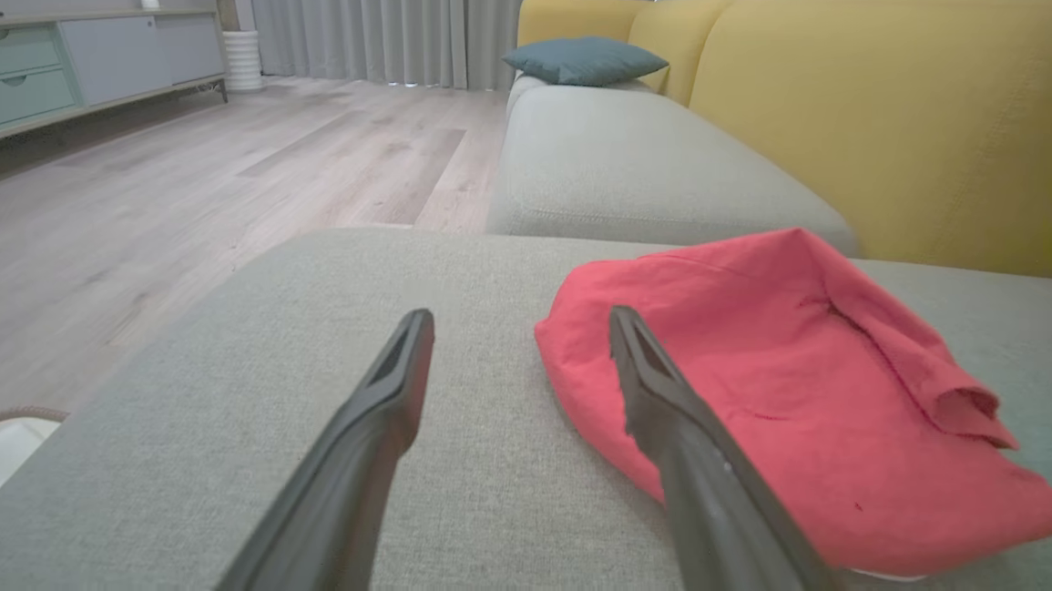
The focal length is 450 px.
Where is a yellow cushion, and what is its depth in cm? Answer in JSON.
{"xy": [913, 93], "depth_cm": 62.3}
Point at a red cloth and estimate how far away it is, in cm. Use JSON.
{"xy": [843, 398], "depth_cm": 21.9}
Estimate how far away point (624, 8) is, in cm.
249.4
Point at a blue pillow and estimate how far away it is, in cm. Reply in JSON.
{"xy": [573, 61], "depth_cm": 157.7}
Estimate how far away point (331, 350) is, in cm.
30.2
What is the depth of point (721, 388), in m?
0.233
